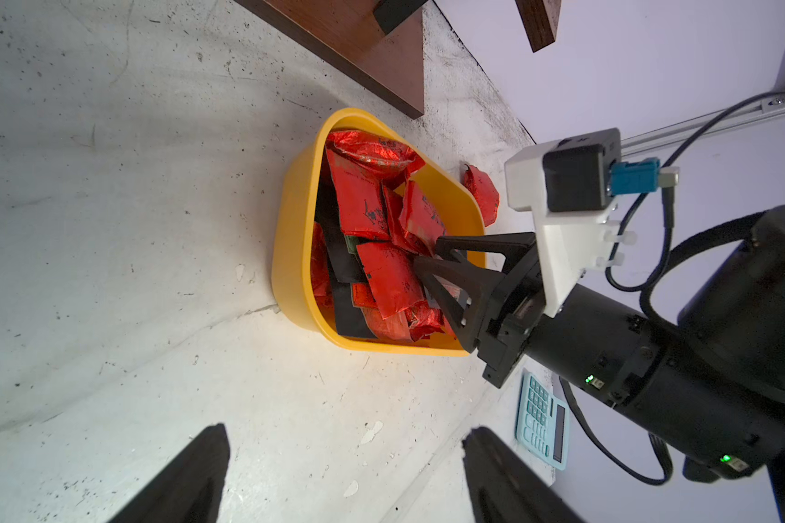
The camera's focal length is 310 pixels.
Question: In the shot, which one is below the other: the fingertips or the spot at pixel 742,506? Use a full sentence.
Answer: The spot at pixel 742,506 appears below the fingertips in the shot.

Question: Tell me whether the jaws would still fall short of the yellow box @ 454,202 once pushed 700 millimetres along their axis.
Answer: No

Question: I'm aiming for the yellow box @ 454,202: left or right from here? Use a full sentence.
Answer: Measured against the claw, the yellow box @ 454,202 lies right.

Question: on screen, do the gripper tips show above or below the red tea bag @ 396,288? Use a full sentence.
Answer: The gripper tips appear below the red tea bag @ 396,288 in the photo.

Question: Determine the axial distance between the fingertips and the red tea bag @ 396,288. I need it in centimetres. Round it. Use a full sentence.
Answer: Projected onto the approach axis, the distance from the fingertips to the red tea bag @ 396,288 comes to 14 centimetres.

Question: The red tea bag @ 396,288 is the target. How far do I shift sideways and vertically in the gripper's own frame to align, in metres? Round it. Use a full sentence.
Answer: The alignment correction needed for the red tea bag @ 396,288 in the gripper's frame is 0.03 metres right and 0.03 metres down.

